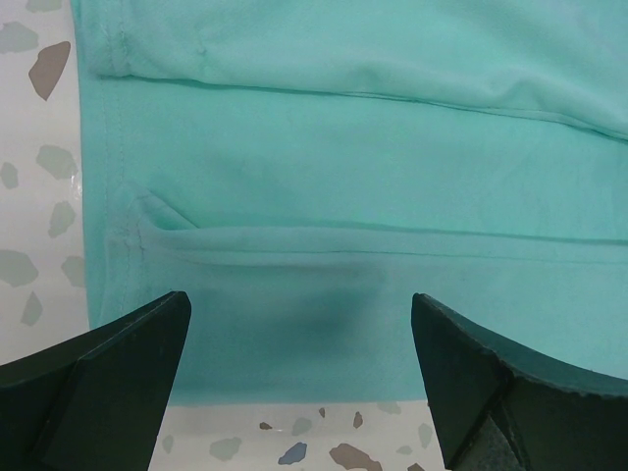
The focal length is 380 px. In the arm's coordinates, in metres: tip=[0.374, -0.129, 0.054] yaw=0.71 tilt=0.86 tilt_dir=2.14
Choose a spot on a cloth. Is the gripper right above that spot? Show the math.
Cloth: pixel (273, 198)
Spot straight below the gripper: (288, 288)
Gap right in the image ≈ -0.008 m
Gap up in the image ≈ 0.045 m
Image right, in the arm's axes = (cos(yaw), sin(yaw)) = (cos(0.71), sin(0.71)) = (0.758, 0.652)
Image up, in the arm's axes = (-sin(yaw), cos(yaw)) = (-0.652, 0.758)
Move = gap right × image right + gap up × image up = -0.008 × (0.758, 0.652) + 0.045 × (-0.652, 0.758) = (-0.035, 0.029) m
New position = tip + move = (0.374, -0.129) + (-0.035, 0.029) = (0.339, -0.100) m
Distance to move = √((-0.035)² + 0.029²) = 0.045 m
Lined up (within 0.02 m)? 0.045 ≥ 0.02, so no
